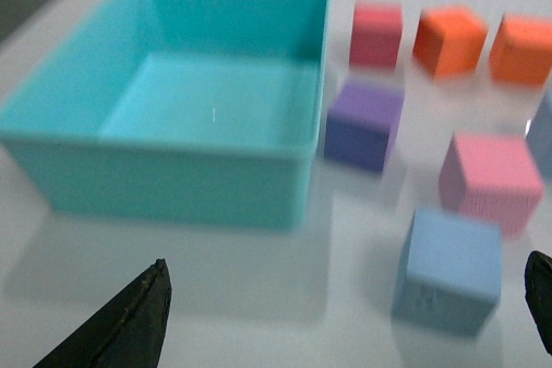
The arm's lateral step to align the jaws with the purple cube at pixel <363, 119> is 5.0 cm right.
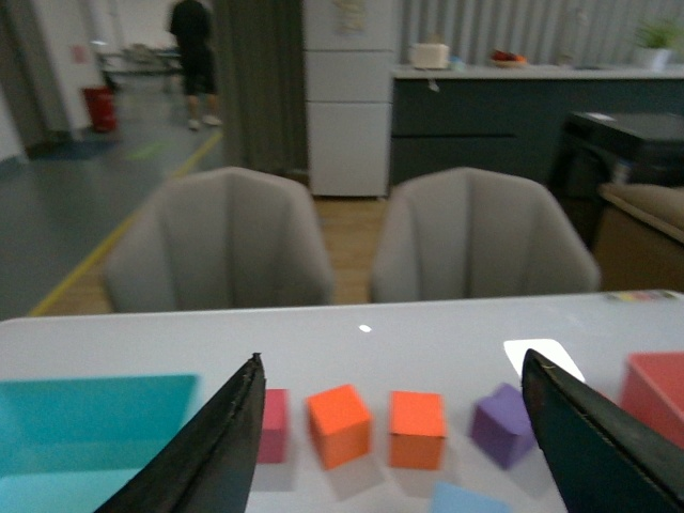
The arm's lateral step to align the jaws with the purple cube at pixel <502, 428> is 16.7 cm right.
